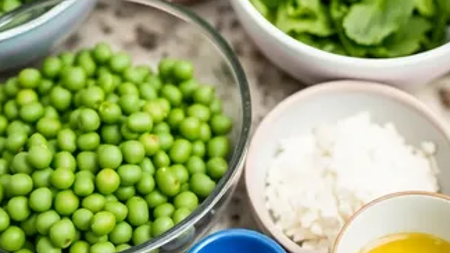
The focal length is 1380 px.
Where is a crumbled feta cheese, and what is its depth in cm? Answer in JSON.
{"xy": [342, 177], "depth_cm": 56.3}
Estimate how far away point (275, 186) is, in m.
0.572
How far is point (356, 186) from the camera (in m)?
0.558
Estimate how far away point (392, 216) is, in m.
0.531
